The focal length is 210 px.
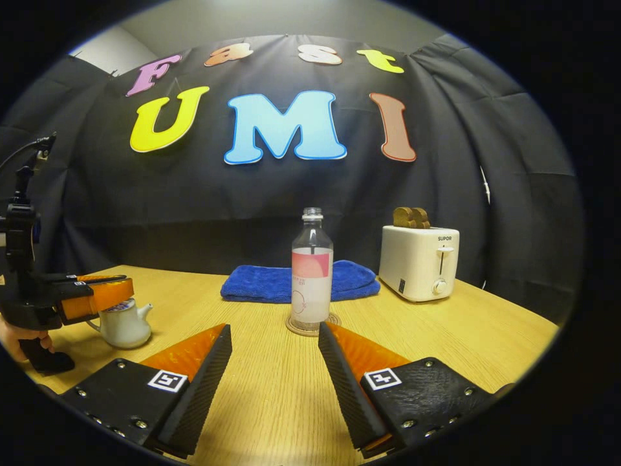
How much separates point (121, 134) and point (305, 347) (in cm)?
95.6

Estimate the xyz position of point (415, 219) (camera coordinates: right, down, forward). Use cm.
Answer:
(25.2, -3.8, 43.9)

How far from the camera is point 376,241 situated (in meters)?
0.61

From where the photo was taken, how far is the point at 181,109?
0.48 metres

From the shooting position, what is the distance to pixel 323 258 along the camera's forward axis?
275 mm

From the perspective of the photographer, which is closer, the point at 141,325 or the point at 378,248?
the point at 141,325

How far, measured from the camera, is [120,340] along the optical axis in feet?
0.44

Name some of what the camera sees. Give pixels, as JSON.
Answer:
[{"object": "water bottle", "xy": [311, 275]}]

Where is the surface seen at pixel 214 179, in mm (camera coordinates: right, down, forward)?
(-272, -179, 524)

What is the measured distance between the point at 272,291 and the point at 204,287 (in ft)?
0.61

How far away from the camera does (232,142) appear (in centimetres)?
52.6

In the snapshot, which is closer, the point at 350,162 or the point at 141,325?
the point at 141,325

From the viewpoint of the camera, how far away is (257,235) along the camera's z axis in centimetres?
55.7

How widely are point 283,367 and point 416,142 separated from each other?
84.2 centimetres

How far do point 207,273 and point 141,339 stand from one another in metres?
0.40

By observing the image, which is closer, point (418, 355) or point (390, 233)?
point (418, 355)

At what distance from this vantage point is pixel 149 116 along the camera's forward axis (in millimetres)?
454

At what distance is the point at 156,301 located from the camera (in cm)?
31.0
